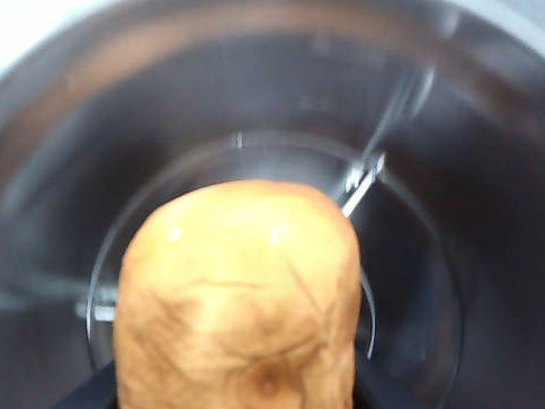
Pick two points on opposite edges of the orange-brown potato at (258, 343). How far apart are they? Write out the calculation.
Real span ≈ 4.2 cm
Endpoints: (113, 343), (355, 343)
Span in pixels = 355 - 113 = 242 px
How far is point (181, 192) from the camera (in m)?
0.148
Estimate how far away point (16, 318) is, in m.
0.120
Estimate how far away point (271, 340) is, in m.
0.081
